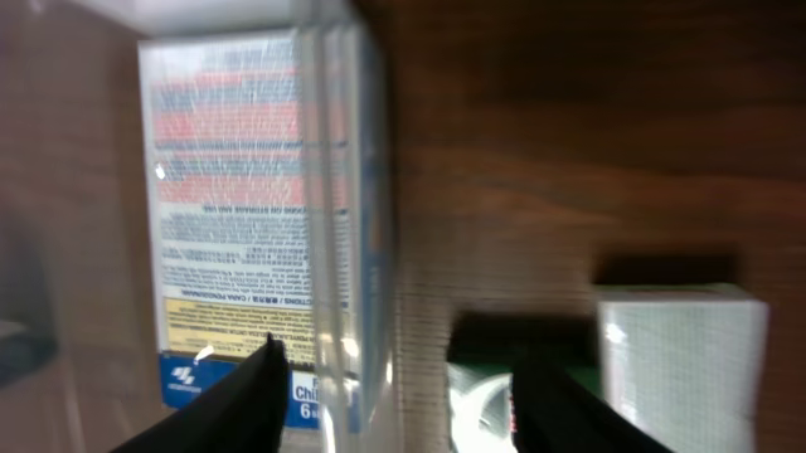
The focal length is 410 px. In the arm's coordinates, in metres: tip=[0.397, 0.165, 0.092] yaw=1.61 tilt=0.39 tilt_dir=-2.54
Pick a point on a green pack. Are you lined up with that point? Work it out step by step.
Green pack: pixel (496, 376)
Spot straight below the gripper: (445, 277)
Gap right in the picture: about 0.024 m
Gap up in the picture: about -0.035 m
Picture right, in the arm's axes = (cos(yaw), sin(yaw)) = (cos(1.61), sin(1.61)) = (-0.039, 0.999)
Picture up, in the arm's axes = (-sin(yaw), cos(yaw)) = (-0.999, -0.039)
Move = gap right * picture right + gap up * picture up = 0.024 * (-0.039, 0.999) + (-0.035) * (-0.999, -0.039) = (0.034, 0.025) m
Goal = tip + move = (0.397, 0.165) + (0.034, 0.025) = (0.431, 0.190) m
Length of the move = sqrt(0.034^2 + 0.025^2) = 0.042 m
Lined up (within 0.02 m)? 0.042 >= 0.02, so no
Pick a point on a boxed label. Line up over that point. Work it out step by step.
Boxed label: pixel (227, 200)
Spot straight below the gripper: (445, 277)
Gap right in the picture: about -0.095 m
Gap up in the picture: about 0.036 m
Picture right, in the arm's axes = (cos(yaw), sin(yaw)) = (cos(1.61), sin(1.61)) = (-0.039, 0.999)
Picture up, in the arm's axes = (-sin(yaw), cos(yaw)) = (-0.999, -0.039)
Move = gap right * picture right + gap up * picture up = -0.095 * (-0.039, 0.999) + 0.036 * (-0.999, -0.039) = (-0.032, -0.096) m
Goal = tip + move = (0.397, 0.165) + (-0.032, -0.096) = (0.365, 0.069) m
Length of the move = sqrt((-0.032)^2 + (-0.096)^2) = 0.101 m
Lined up before moving (within 0.02 m)? 0.101 >= 0.02, so no
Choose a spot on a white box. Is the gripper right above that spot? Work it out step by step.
White box: pixel (681, 365)
Spot straight below the gripper: (445, 277)
Gap right in the picture: about 0.090 m
Gap up in the picture: about -0.023 m
Picture right, in the arm's axes = (cos(yaw), sin(yaw)) = (cos(1.61), sin(1.61)) = (-0.039, 0.999)
Picture up, in the arm's axes = (-sin(yaw), cos(yaw)) = (-0.999, -0.039)
Move = gap right * picture right + gap up * picture up = 0.090 * (-0.039, 0.999) + (-0.023) * (-0.999, -0.039) = (0.019, 0.091) m
Goal = tip + move = (0.397, 0.165) + (0.019, 0.091) = (0.416, 0.256) m
Length of the move = sqrt(0.019^2 + 0.091^2) = 0.093 m
Lined up (within 0.02 m)? 0.093 >= 0.02, so no
